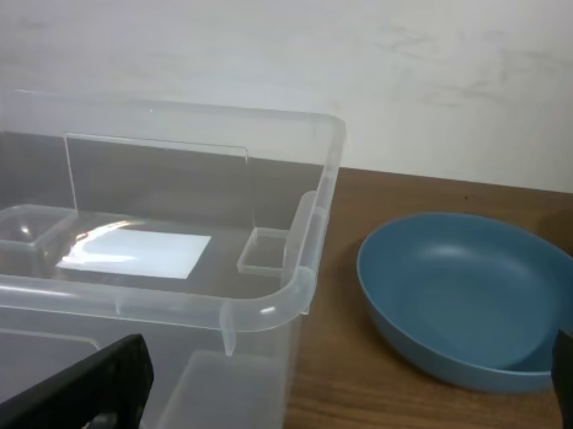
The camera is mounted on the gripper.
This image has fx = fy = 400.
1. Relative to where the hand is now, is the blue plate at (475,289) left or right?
From what I can see, right.
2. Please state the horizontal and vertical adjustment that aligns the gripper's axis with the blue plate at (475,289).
Go 125 millimeters right and 154 millimeters down.
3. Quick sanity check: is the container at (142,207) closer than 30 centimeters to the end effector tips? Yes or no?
No.
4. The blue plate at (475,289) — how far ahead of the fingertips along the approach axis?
Around 241 millimeters forward.
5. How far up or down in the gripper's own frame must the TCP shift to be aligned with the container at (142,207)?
Move the gripper 110 millimeters down.
